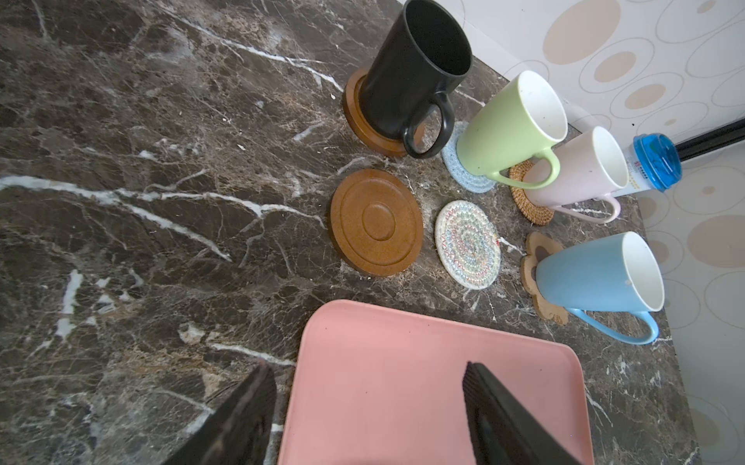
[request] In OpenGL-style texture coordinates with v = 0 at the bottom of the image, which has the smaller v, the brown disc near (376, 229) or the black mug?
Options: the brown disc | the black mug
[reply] the brown disc
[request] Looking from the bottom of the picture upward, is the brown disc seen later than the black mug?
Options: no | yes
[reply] no
